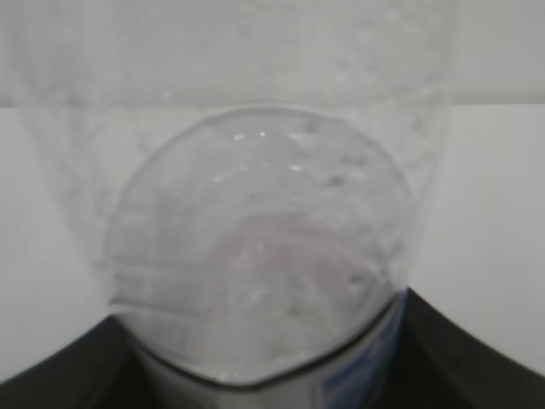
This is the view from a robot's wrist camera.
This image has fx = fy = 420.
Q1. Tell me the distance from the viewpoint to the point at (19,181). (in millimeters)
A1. 310 millimeters

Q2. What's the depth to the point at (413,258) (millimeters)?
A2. 225 millimeters

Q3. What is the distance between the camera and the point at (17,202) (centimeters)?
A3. 29.1 centimeters

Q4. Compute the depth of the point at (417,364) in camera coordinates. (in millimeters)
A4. 75 millimeters

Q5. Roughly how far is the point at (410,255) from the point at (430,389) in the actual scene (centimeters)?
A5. 16.5 centimeters

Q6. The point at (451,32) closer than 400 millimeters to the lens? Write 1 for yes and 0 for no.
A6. 1

